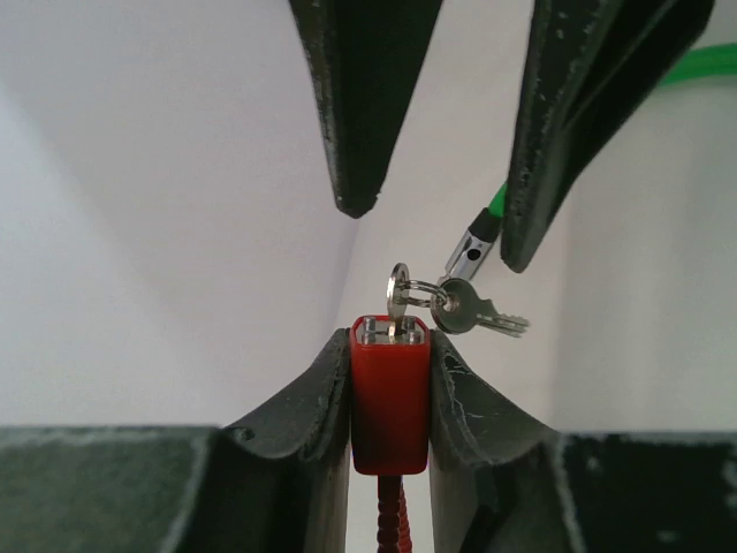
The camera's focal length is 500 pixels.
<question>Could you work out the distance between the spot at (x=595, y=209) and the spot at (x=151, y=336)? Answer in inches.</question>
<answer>Around 22.7 inches.</answer>
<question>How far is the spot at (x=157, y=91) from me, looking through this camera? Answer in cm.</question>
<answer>Around 71.9 centimeters.</answer>
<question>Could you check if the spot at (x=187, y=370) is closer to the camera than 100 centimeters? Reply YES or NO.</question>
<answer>YES.</answer>
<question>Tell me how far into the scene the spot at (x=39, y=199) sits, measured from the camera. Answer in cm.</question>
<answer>Around 64.4 centimeters.</answer>
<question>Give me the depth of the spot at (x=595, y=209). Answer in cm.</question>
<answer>Around 26.9 centimeters.</answer>
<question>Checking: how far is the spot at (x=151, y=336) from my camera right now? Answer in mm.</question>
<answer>Around 659 millimeters.</answer>
